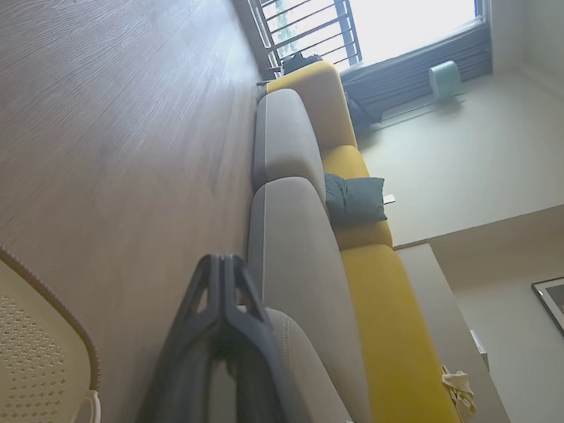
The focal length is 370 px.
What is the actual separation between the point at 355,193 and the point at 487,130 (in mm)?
1341

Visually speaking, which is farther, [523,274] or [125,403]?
[523,274]

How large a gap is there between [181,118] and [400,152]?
2.10 m

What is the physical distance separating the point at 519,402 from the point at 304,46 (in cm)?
307.3

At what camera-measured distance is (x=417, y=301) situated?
1820mm

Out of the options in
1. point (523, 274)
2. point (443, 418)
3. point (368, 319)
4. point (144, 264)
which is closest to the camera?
point (144, 264)

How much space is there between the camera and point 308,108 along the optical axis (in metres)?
2.79

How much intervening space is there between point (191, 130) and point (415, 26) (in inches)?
110.92

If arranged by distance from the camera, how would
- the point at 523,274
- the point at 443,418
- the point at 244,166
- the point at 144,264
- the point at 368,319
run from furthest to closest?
the point at 523,274
the point at 244,166
the point at 368,319
the point at 443,418
the point at 144,264

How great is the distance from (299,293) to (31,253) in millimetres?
874

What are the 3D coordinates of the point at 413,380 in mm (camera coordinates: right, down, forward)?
(490, 637, 1427)

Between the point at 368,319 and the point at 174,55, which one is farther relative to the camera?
the point at 368,319

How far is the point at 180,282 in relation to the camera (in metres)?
0.99

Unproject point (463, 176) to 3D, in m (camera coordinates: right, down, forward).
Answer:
(1.176, -0.226, 2.569)

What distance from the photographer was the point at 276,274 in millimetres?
1355

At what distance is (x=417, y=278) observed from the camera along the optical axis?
207.0 centimetres

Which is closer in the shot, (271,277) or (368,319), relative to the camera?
(271,277)

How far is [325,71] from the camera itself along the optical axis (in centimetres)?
275.6

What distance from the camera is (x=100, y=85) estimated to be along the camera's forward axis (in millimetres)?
885

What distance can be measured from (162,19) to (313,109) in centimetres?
155.4

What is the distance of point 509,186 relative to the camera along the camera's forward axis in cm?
240.0

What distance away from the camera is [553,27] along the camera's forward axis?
2.90 meters

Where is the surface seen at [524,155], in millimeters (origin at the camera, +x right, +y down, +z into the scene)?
(1561, -361, 2575)
